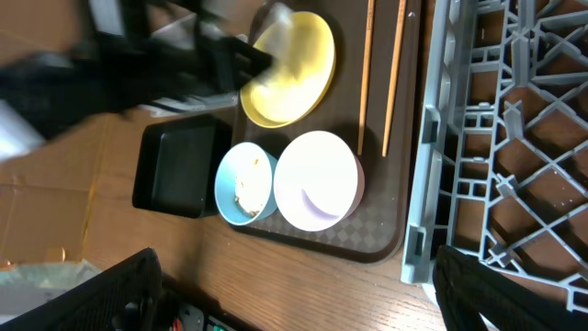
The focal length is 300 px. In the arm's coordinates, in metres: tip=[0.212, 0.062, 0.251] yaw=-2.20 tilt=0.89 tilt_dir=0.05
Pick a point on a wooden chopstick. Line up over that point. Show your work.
Wooden chopstick: pixel (401, 26)
Going straight down, the gripper lands at: (450, 247)
Gap right in the image ≈ -0.030 m
Gap up in the image ≈ 0.259 m
Image right, in the arm's axes = (cos(yaw), sin(yaw)) = (cos(-2.20), sin(-2.20)) = (-0.589, -0.808)
Image up, in the arm's axes = (-sin(yaw), cos(yaw)) = (0.808, -0.589)
Move = gap right × image right + gap up × image up = -0.030 × (-0.589, -0.808) + 0.259 × (0.808, -0.589) = (0.227, -0.128) m
New position = tip + move = (0.212, 0.062) + (0.227, -0.128) = (0.439, -0.066) m
Distance to move = √(0.227² + (-0.128)²) = 0.261 m
Lined up to begin with (within 0.02 m)? 0.261 ≥ 0.02, so no
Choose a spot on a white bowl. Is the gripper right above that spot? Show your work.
White bowl: pixel (319, 179)
Going straight down, the gripper lands at: (450, 247)
Gap right in the image ≈ -0.150 m
Gap up in the image ≈ 0.080 m
Image right, in the arm's axes = (cos(yaw), sin(yaw)) = (cos(-2.20), sin(-2.20)) = (-0.589, -0.808)
Image up, in the arm's axes = (-sin(yaw), cos(yaw)) = (0.808, -0.589)
Move = gap right × image right + gap up × image up = -0.150 × (-0.589, -0.808) + 0.080 × (0.808, -0.589) = (0.153, 0.074) m
New position = tip + move = (0.212, 0.062) + (0.153, 0.074) = (0.365, 0.136) m
Distance to move = √(0.153² + 0.074²) = 0.170 m
Lined up (within 0.02 m)? 0.170 ≥ 0.02, so no
